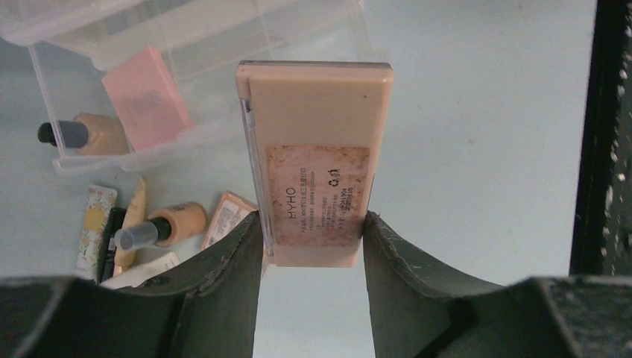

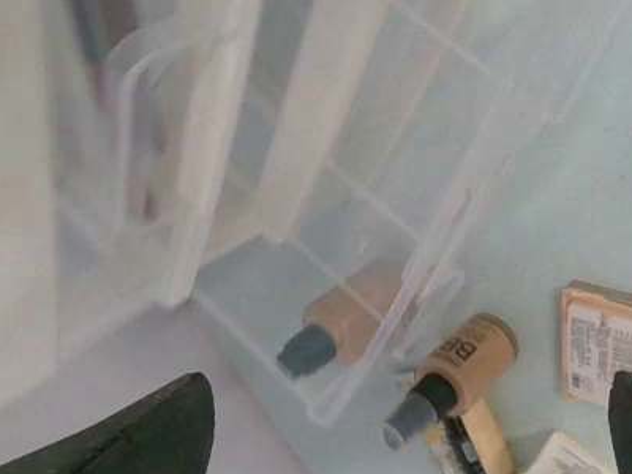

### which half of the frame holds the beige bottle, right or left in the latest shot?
right

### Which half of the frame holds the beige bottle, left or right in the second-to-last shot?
left

